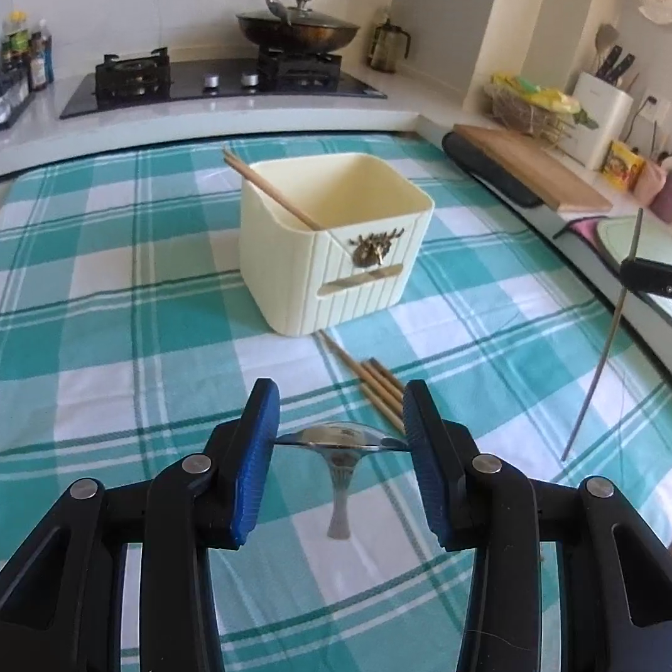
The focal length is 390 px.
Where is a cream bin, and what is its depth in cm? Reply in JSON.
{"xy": [336, 247], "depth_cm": 31.7}
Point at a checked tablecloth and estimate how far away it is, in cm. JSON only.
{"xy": [103, 329], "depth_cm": 33.9}
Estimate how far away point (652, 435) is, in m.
0.340
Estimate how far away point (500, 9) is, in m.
0.778
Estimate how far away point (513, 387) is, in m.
0.376
